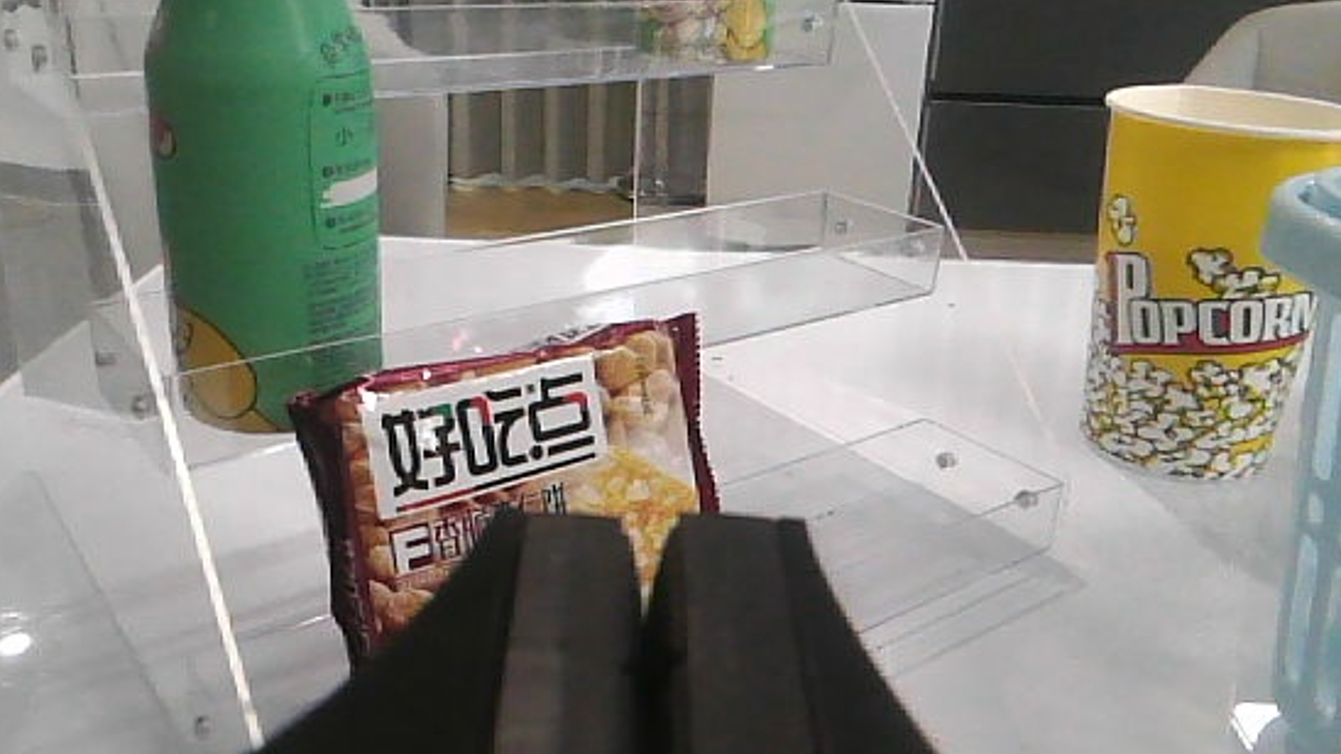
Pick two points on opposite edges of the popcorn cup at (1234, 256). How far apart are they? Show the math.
Real size ≈ 19.2 cm
Edges: (1217, 478), (1248, 90)
Size in the image = √((1248 − 1217)² + (478 − 90)²) = 389 px
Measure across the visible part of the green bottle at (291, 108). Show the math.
Real size ≈ 6.3 cm
Edges: (151, 118), (373, 103)
Size in the image = √((373 − 151)² + (118 − 103)²) = 223 px
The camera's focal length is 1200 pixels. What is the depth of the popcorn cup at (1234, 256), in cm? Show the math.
Distance from the camera = focal length × real size ÷ size in the image = 1200 × 19.2 ÷ 389 = 59.2 cm
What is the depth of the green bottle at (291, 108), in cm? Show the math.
Distance from the camera = focal length × real size ÷ size in the image = 1200 × 6.3 ÷ 223 = 33.9 cm
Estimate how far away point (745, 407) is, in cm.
65.8
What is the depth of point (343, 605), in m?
0.347
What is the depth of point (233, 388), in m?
0.365
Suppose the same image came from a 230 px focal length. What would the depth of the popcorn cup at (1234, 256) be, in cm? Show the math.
Distance from the camera = focal length × real size ÷ size in the image = 230 × 19.2 ÷ 389 = 11.4 cm
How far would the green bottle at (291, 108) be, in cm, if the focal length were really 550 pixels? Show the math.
Distance from the camera = focal length × real size ÷ size in the image = 550 × 6.3 ÷ 223 = 15.5 cm
